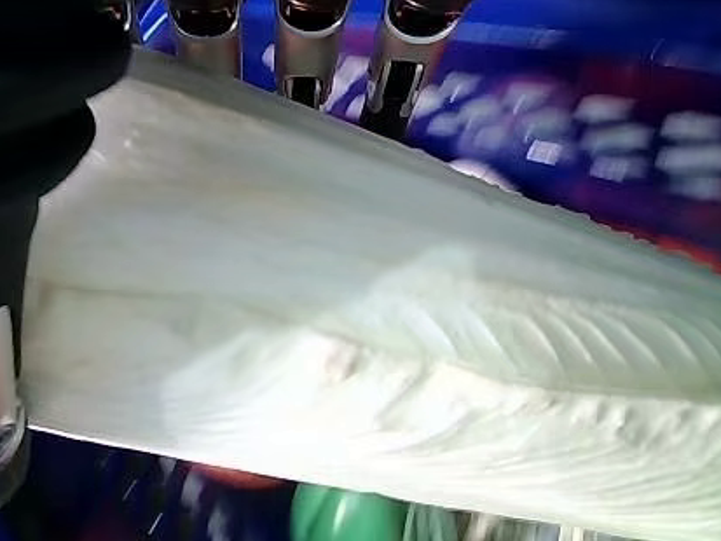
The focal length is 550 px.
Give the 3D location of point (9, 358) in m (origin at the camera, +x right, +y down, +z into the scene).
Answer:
(-0.047, 0.012, 0.068)

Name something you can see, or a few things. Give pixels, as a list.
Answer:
- cabbage (430,349)

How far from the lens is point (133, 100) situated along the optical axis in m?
0.093

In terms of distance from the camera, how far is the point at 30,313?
0.081 meters

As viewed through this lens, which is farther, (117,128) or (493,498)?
(493,498)

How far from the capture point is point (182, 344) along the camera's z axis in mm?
91

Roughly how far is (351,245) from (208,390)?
0.037 meters

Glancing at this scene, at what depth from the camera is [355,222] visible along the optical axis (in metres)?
0.106

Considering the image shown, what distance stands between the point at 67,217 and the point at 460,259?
0.246 feet

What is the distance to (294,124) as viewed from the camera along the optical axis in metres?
0.104

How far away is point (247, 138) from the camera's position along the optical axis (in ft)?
0.322

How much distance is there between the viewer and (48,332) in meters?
0.082

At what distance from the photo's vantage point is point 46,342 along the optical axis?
0.271ft

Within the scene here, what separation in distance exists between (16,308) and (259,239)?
42mm

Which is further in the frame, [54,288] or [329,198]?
[329,198]

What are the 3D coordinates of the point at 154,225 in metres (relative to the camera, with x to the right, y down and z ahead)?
(-0.034, -0.008, 0.088)

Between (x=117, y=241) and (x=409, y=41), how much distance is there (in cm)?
7.8

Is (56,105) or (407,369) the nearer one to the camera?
(56,105)
